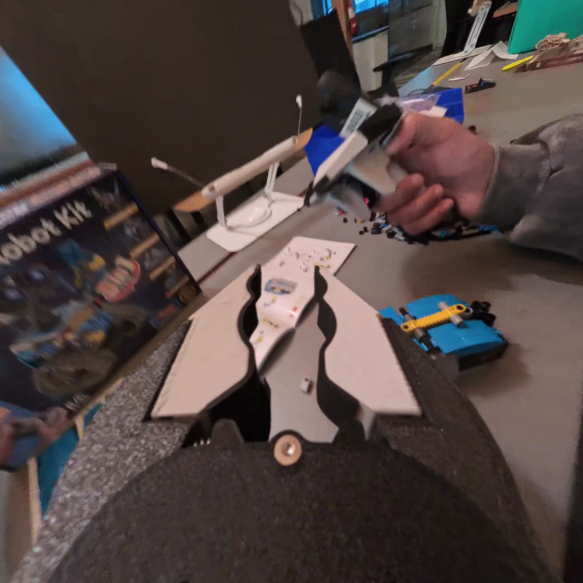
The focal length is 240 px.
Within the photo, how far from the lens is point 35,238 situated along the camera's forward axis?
0.842ft

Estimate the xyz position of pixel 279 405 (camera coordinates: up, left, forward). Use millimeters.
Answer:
(-123, 13, 262)

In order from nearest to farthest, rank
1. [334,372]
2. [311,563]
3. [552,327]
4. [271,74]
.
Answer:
[311,563]
[334,372]
[552,327]
[271,74]

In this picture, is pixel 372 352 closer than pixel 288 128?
Yes

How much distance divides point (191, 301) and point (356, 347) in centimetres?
41.0

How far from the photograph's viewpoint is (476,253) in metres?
0.326

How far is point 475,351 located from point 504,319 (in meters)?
0.084

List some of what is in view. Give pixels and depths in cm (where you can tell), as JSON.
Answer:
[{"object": "blue bin", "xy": [441, 100]}, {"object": "white stand", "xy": [252, 214], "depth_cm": 59.9}, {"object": "dark kit box", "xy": [79, 284], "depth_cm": 29.8}, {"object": "open instruction booklet", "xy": [284, 302], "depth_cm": 35.1}, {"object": "grey table", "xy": [441, 277], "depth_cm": 31.6}]

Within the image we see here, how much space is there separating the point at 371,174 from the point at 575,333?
9.41 inches

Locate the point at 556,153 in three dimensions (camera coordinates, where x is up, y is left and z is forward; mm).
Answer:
(125, -241, 222)

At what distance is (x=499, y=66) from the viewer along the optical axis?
0.893 meters

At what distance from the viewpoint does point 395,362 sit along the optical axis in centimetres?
7.6

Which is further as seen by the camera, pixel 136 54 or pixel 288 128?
pixel 288 128

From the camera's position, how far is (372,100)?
0.866ft

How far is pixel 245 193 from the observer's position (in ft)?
8.239

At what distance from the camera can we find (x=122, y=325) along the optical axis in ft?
1.162

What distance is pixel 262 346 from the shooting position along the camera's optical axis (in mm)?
303

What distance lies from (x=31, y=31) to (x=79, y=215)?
10.15 inches
